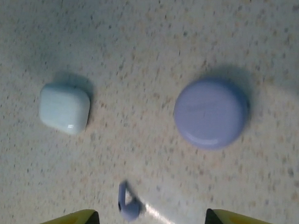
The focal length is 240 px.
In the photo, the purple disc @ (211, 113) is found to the right of the gripper.
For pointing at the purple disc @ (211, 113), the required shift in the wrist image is up.
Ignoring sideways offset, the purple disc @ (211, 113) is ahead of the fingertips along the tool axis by 8 centimetres.
